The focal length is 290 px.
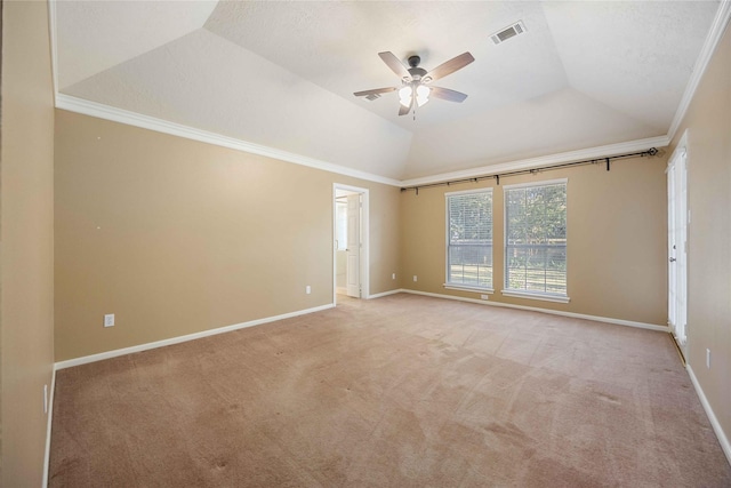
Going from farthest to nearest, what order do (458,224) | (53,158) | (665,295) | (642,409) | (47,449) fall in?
1. (458,224)
2. (665,295)
3. (53,158)
4. (642,409)
5. (47,449)

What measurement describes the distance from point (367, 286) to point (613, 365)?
4093mm

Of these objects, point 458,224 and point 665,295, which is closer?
point 665,295

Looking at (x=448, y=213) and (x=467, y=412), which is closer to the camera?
(x=467, y=412)

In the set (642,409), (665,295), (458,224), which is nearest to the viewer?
(642,409)

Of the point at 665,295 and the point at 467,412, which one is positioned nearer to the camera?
the point at 467,412

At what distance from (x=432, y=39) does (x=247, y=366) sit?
3.68 m

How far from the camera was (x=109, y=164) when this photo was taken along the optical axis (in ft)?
10.1

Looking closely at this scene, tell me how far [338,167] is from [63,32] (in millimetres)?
3673

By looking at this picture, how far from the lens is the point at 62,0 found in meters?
2.10

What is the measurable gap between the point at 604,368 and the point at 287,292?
13.3 feet

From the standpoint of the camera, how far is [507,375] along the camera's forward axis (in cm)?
269

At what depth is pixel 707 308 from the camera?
83.8 inches

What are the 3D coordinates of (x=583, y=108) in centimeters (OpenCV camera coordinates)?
(294, -184, 396)

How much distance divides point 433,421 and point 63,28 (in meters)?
4.07

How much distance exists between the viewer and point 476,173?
222 inches

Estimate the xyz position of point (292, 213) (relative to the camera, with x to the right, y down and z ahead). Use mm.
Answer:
(-1187, -505, 4789)

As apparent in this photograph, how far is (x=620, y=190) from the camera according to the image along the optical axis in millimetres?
4234

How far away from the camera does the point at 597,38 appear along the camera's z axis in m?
2.50

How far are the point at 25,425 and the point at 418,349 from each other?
2.96 m

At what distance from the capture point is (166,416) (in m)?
2.10

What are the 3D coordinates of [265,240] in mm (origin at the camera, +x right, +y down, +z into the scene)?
(-1516, -52, 4438)

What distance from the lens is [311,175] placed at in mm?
5055
